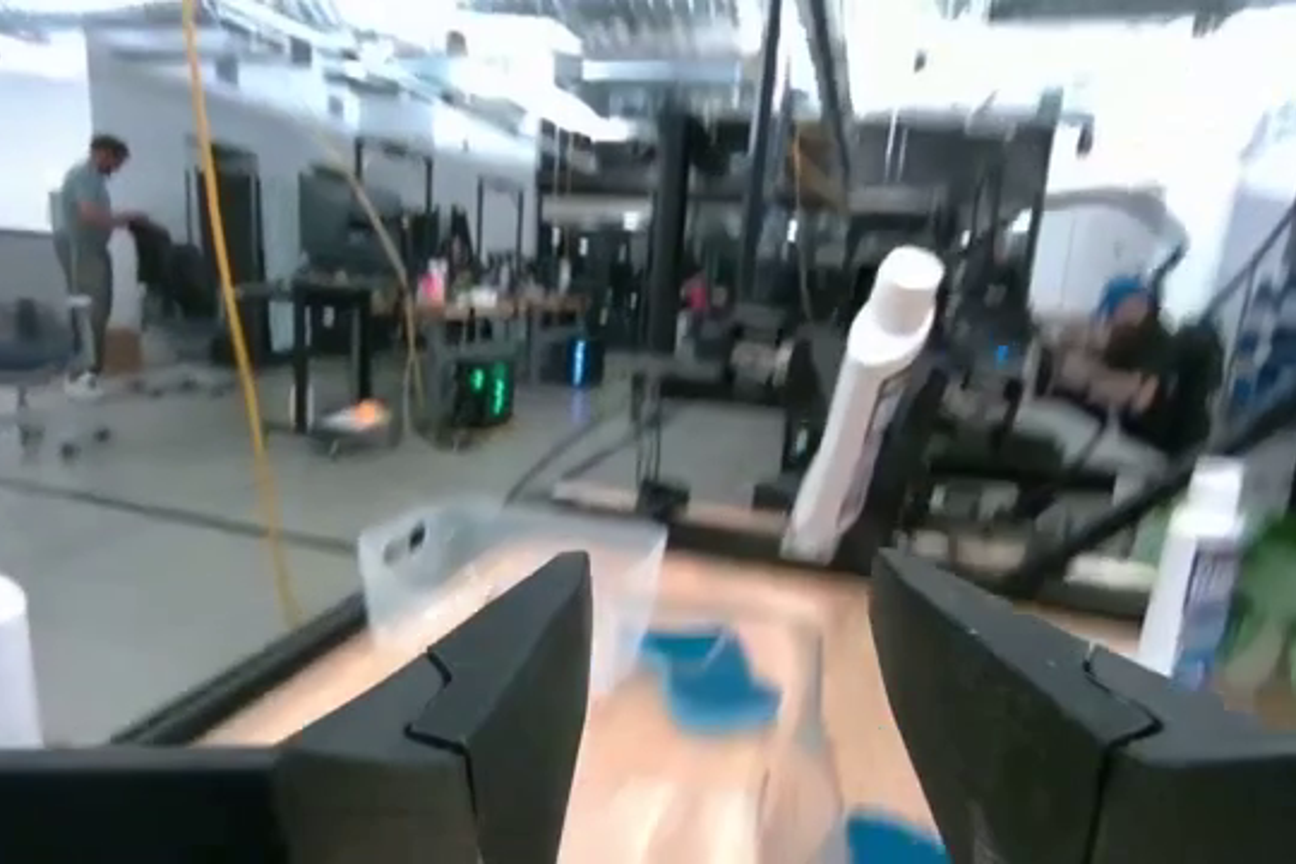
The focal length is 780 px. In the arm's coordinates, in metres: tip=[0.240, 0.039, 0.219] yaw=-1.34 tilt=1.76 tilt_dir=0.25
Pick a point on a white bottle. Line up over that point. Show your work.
White bottle: pixel (891, 327)
Going straight down, the gripper lands: below the picture
Error right in the picture ≈ 0.096 m
Error up in the picture ≈ 0.260 m
Picture right, in the arm's axes = (cos(yaw), sin(yaw)) = (cos(-1.34), sin(-1.34)) = (0.229, -0.973)
Picture up, in the arm's axes = (-sin(yaw), cos(yaw)) = (0.973, 0.229)
Move = error right · picture right + error up · picture up = 0.096 · (0.229, -0.973) + 0.260 · (0.973, 0.229) = (0.275, -0.034) m
Goal = tip + move = (0.240, 0.039) + (0.275, -0.034) = (0.515, 0.005) m
Distance to move = √(0.275² + (-0.034)²) = 0.277 m
Lined up already (within 0.02 m)? 0.277 ≥ 0.02, so no
